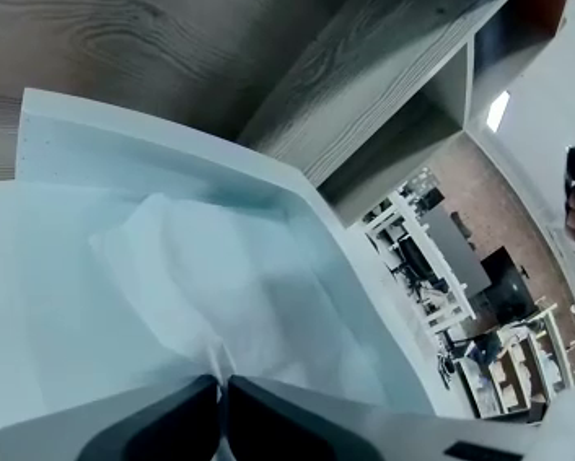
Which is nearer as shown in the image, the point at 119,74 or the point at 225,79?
the point at 119,74

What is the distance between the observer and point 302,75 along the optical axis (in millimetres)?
274

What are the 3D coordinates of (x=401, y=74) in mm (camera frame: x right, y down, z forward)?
(114, -148, 221)

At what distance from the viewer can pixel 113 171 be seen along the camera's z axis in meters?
0.123

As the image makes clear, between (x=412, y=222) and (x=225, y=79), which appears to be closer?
(x=225, y=79)

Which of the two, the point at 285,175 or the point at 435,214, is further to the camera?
the point at 435,214

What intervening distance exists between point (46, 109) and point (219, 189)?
4.71 inches

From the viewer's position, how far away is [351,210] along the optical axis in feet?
1.681

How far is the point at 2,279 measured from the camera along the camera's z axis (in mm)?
73

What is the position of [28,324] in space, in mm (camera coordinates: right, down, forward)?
(-129, 47, 75)

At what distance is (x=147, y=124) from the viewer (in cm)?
11.4

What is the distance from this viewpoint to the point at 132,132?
0.338 ft

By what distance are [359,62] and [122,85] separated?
233mm

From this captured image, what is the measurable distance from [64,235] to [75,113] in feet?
0.234

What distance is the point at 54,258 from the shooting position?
0.097 m

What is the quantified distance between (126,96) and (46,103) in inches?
5.97

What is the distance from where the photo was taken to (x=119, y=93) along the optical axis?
0.611 feet

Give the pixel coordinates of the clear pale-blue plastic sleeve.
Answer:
(13, 331)
